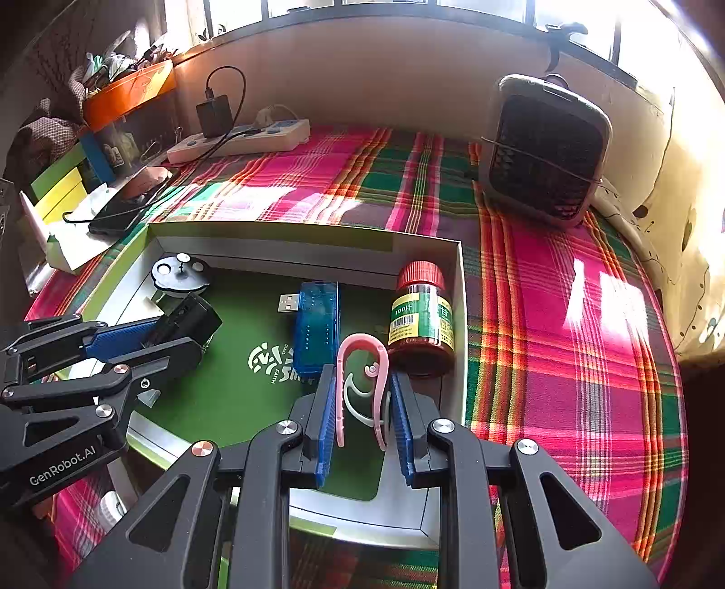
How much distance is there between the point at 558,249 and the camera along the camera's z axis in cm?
20.3

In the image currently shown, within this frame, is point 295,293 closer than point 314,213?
Yes

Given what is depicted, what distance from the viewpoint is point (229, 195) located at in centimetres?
25.7

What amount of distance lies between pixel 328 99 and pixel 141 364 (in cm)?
45.4

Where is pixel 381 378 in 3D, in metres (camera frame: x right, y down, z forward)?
(0.009, 0.031, 0.115)

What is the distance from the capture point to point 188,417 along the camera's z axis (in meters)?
0.123

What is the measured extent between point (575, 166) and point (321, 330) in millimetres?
242

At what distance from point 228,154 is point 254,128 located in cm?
5.6

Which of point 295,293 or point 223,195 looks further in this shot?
point 223,195

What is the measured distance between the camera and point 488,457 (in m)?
0.068

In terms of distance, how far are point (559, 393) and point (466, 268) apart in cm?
10.7

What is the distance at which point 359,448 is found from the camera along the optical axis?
0.386 ft

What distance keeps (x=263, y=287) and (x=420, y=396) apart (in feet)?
0.412

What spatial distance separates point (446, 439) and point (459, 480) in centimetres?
1.7

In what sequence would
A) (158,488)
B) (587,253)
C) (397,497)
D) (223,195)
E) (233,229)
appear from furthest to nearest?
(223,195) → (587,253) → (233,229) → (397,497) → (158,488)

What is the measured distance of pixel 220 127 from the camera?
339 millimetres

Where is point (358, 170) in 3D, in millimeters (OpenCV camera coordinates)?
(-3, -146, 280)

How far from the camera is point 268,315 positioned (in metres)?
0.163

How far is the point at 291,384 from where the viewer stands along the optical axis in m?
0.137

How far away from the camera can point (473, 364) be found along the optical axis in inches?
5.64

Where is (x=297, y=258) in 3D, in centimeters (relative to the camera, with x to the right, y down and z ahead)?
(-4.1, -3.0, 17.7)

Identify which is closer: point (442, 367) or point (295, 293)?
point (442, 367)

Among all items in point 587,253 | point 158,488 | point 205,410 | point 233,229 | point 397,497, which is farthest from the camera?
point 587,253
